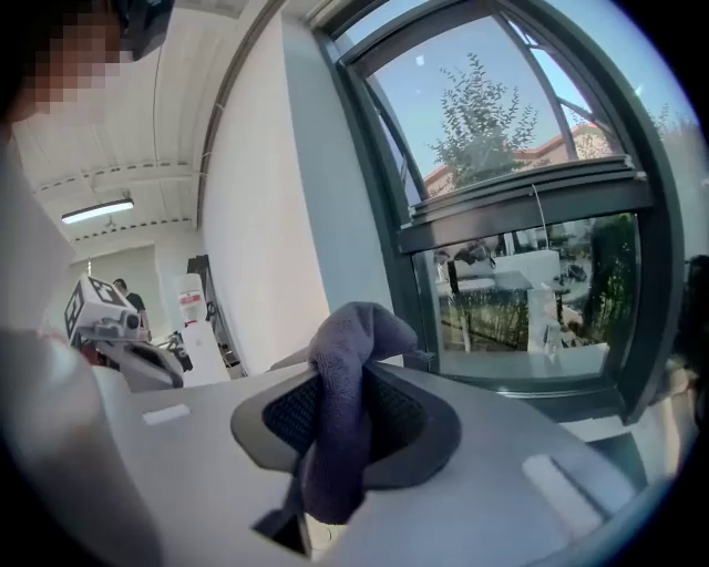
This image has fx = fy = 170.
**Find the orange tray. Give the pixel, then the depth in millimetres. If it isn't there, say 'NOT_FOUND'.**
NOT_FOUND

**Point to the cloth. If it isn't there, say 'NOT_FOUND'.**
<342, 412>

